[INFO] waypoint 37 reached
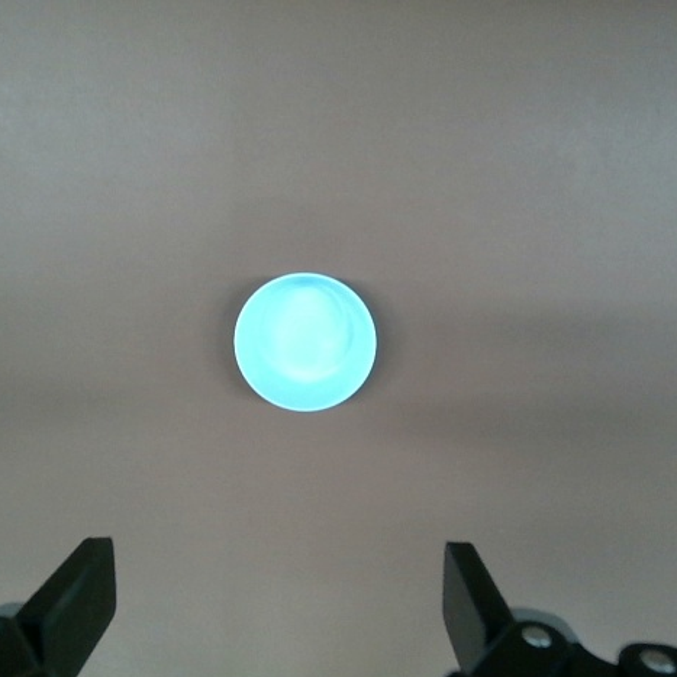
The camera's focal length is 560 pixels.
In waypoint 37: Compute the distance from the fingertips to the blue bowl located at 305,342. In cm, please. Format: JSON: {"answer_cm": 35.8}
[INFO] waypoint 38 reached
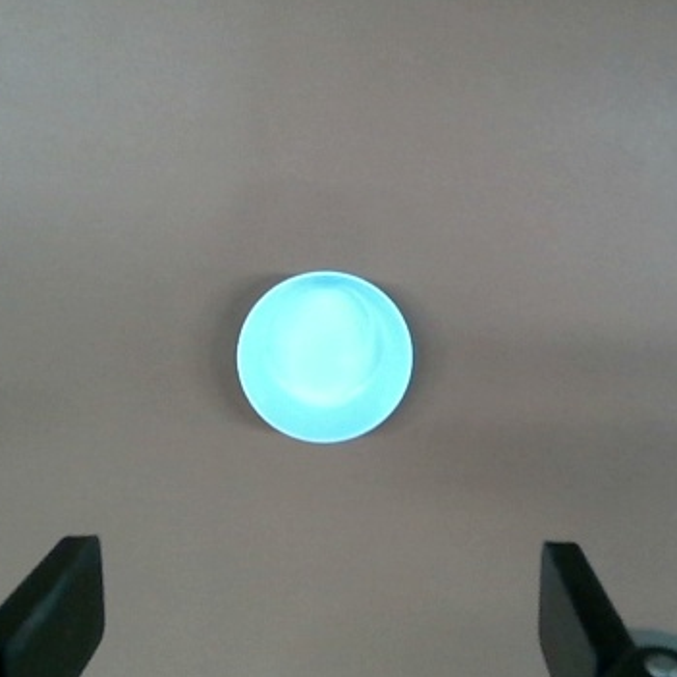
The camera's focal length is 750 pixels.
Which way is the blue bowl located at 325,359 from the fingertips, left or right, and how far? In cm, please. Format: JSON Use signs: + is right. {"right_cm": -2.4}
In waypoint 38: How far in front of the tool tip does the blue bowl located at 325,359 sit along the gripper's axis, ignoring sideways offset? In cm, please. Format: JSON {"answer_cm": 38.8}
